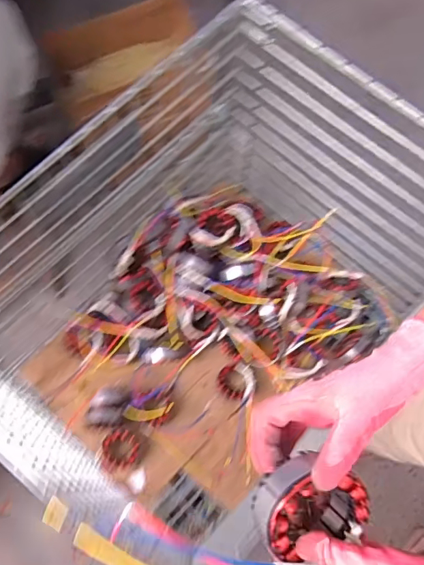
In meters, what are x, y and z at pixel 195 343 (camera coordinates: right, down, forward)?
(-0.039, 0.144, 1.079)

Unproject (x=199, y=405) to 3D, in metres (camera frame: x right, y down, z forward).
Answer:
(-0.029, 0.283, 1.057)

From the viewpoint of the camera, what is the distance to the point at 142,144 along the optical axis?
0.934m

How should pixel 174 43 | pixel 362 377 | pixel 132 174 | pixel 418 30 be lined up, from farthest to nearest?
pixel 418 30, pixel 174 43, pixel 132 174, pixel 362 377

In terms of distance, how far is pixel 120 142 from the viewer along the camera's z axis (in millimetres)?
873

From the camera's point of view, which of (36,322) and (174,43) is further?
(174,43)

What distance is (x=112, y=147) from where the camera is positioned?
862 millimetres

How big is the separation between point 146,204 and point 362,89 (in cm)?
46.8

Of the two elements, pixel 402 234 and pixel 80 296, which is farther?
pixel 80 296

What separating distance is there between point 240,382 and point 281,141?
51.5 cm

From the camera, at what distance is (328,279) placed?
1.140 meters

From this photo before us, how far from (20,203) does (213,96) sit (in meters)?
0.459

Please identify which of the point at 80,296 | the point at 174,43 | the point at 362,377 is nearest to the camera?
the point at 362,377

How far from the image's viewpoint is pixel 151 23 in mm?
1301

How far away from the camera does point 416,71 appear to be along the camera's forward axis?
5.670 feet

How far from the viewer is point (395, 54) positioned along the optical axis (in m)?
1.714

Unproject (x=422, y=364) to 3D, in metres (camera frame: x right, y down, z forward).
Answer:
(0.156, 0.063, 0.356)

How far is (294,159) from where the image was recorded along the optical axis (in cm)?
105.1

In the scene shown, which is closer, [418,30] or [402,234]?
[402,234]

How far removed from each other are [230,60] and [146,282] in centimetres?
45.8

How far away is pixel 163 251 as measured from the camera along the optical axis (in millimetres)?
1097

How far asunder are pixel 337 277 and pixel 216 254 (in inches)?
11.58

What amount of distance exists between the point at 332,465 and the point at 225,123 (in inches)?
36.38
